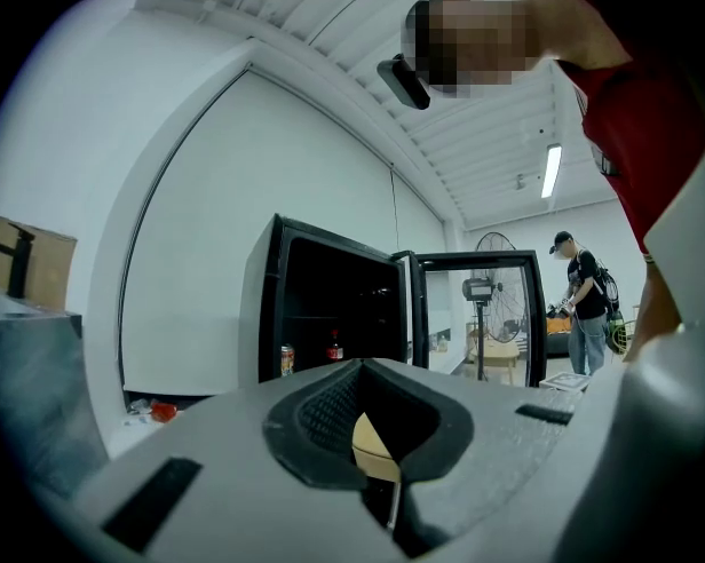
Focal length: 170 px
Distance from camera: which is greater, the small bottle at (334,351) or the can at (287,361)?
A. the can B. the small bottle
B. the small bottle

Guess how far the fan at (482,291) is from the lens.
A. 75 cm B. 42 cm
B. 42 cm

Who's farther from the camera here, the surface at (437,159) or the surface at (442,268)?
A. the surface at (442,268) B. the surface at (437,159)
B. the surface at (437,159)

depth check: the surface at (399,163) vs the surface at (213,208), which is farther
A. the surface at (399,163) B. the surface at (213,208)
A. the surface at (399,163)

